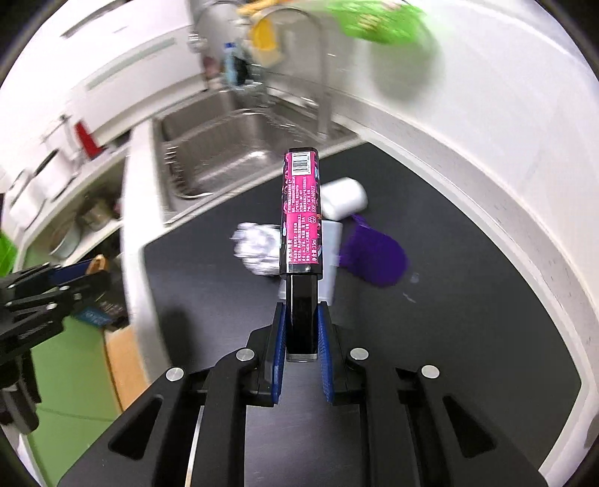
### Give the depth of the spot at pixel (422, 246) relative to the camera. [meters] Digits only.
0.265

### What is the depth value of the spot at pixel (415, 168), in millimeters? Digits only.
352

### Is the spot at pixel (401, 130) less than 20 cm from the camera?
no

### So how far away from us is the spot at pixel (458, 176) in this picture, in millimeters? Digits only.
311

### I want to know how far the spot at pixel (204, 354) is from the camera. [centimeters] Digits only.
21.1

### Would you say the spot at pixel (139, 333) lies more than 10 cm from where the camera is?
yes

